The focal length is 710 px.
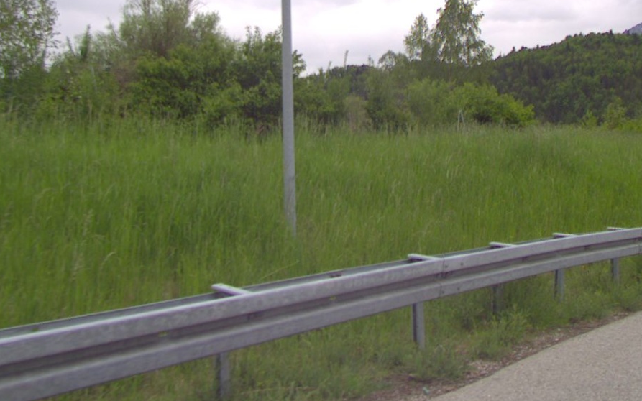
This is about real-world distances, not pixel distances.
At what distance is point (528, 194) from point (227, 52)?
25.9 feet

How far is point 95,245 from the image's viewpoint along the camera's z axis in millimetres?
6302

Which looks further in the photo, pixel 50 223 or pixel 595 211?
pixel 595 211

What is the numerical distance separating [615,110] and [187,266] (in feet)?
148

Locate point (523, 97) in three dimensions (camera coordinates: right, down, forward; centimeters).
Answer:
(872, -430, 3094)

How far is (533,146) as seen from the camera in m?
15.3

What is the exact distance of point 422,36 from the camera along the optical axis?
49703 millimetres

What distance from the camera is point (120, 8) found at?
18.3 m

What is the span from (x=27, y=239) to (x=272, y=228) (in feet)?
8.34

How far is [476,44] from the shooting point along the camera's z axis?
159ft

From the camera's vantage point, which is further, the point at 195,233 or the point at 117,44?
the point at 117,44

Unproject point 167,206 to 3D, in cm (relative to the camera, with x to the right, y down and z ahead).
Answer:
(-155, 6, 714)

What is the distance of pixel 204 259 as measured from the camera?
22.9 feet

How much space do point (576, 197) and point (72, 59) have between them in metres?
11.3

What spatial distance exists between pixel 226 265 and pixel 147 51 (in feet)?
37.0

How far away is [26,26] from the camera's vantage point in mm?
15006

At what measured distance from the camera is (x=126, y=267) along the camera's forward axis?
618 cm

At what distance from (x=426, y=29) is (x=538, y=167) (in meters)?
39.2

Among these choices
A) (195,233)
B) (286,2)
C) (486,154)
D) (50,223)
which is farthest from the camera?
(486,154)

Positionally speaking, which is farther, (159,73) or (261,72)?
(261,72)

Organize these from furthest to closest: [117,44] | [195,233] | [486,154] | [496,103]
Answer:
1. [496,103]
2. [117,44]
3. [486,154]
4. [195,233]

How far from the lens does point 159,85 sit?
50.4 ft

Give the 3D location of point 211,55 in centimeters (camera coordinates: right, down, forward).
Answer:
(-248, -315, 1595)
